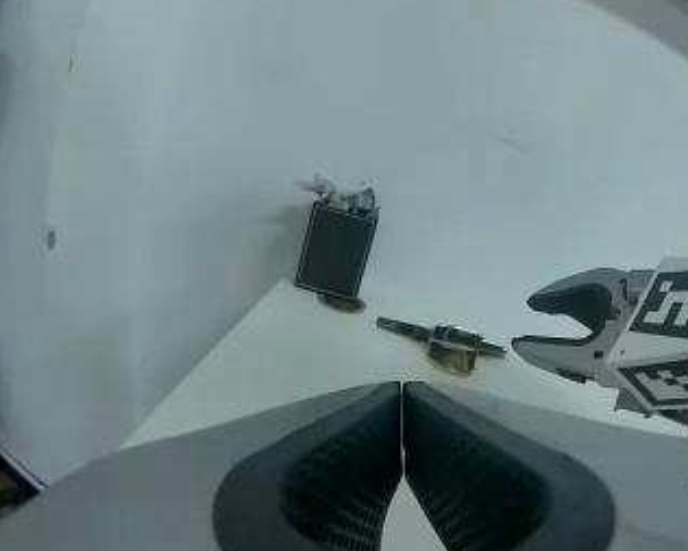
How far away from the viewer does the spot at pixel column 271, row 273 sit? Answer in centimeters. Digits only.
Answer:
57.9
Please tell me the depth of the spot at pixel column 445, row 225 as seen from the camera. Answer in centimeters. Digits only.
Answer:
51.2
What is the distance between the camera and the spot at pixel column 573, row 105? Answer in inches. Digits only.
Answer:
16.5
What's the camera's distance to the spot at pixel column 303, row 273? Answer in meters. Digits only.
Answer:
0.462
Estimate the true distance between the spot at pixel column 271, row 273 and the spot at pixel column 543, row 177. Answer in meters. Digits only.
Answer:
0.495
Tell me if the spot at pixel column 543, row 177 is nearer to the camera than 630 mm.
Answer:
yes
